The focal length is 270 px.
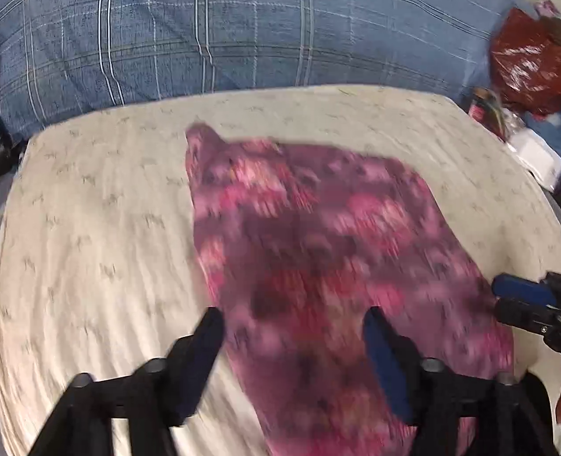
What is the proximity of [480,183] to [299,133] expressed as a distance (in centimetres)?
27.9

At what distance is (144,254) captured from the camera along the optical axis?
0.181m

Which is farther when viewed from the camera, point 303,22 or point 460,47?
point 460,47

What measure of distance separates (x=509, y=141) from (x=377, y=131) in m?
0.368

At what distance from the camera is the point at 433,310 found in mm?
151

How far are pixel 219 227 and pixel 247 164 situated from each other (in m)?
0.046

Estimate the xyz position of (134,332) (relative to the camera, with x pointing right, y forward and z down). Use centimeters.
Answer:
(-9.8, 15.1, 6.7)

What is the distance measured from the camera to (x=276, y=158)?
0.629 ft

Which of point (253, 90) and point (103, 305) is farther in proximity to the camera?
point (253, 90)

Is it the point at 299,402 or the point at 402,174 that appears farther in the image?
the point at 402,174

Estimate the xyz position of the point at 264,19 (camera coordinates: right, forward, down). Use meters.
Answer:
(-0.028, 0.308, -0.302)

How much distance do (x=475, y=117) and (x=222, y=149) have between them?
0.613 meters

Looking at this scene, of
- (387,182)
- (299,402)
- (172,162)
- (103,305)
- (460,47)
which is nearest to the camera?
(299,402)

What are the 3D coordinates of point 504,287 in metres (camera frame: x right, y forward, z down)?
(0.179, 0.158, 0.045)

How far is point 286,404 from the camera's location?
0.368 ft

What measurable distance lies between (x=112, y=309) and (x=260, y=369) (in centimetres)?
11.3

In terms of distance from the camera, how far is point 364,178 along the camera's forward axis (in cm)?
20.2

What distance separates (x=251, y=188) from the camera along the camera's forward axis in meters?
0.166

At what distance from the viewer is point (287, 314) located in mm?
133

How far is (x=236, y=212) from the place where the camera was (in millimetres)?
160

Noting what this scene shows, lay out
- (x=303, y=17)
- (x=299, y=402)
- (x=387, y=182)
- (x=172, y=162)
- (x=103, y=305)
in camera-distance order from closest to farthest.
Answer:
1. (x=299, y=402)
2. (x=103, y=305)
3. (x=387, y=182)
4. (x=172, y=162)
5. (x=303, y=17)

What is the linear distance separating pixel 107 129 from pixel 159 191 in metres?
0.150

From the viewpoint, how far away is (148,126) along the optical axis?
0.906 ft
